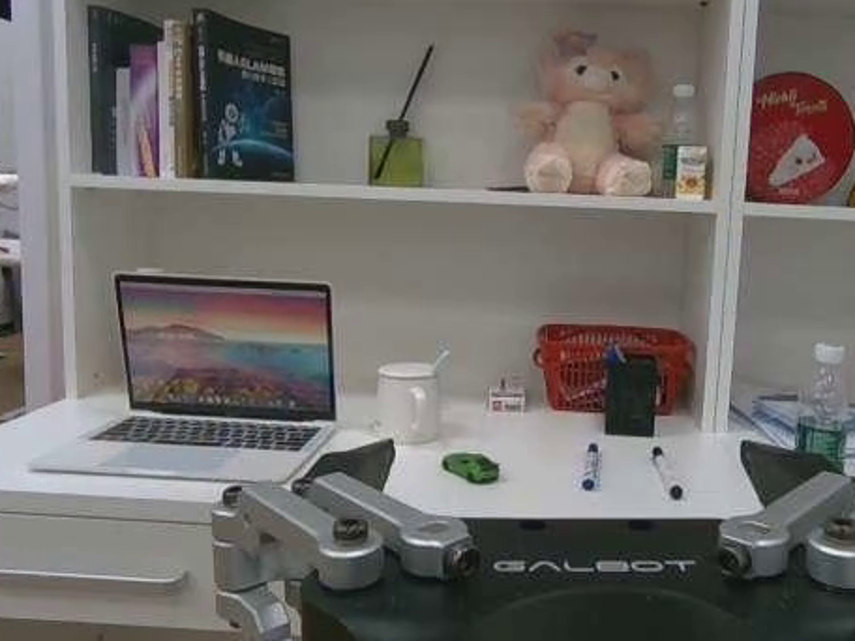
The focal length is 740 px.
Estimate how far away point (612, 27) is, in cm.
125.8
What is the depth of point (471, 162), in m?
1.300
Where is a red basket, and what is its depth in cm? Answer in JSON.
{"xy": [570, 370], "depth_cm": 116.0}
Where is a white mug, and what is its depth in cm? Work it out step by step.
Pixel: (407, 402)
Edges: (412, 362), (412, 443)
Span in the image = 443 - 362 = 81 px
Physical span ≈ 10.9 cm
Distance = focal length * physical span / span in the image = 740 * 10.9 / 81 = 99.6 cm
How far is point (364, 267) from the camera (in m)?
1.327
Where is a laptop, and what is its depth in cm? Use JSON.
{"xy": [225, 357], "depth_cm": 100.9}
